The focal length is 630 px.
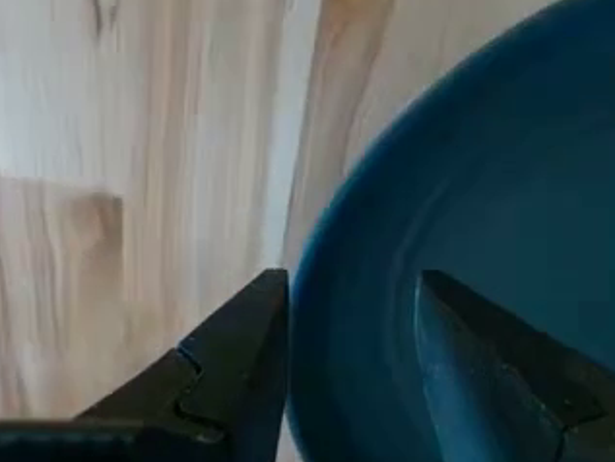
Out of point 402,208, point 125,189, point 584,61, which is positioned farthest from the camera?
point 125,189

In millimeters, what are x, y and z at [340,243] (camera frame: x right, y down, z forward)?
(8, 3, 147)

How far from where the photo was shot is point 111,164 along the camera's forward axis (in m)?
0.163

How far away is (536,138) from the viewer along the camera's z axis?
0.136 meters

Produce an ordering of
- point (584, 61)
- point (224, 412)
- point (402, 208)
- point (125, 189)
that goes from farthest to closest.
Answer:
point (125, 189)
point (402, 208)
point (584, 61)
point (224, 412)

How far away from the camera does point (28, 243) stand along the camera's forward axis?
0.180 m

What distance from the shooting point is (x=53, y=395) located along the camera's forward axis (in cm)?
21.4

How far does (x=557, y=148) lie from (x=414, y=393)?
0.078 metres

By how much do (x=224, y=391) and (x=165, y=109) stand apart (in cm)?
10.3

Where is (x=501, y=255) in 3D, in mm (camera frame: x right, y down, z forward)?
(47, 6, 154)

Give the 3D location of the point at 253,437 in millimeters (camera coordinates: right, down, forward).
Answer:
(-6, 22, 70)

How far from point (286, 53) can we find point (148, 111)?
3.8cm

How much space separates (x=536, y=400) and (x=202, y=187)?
0.377 feet

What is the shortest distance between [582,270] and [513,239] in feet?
0.066

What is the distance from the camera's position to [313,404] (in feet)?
0.541

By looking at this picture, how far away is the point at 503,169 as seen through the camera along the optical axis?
0.142 m

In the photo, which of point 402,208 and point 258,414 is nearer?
point 258,414

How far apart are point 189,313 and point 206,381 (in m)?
0.123

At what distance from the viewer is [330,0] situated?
13.5cm

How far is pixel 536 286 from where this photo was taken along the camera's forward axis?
0.158m

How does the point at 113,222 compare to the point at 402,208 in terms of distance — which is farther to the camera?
the point at 113,222

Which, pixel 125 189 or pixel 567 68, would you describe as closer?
pixel 567 68

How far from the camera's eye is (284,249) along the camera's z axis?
172 millimetres
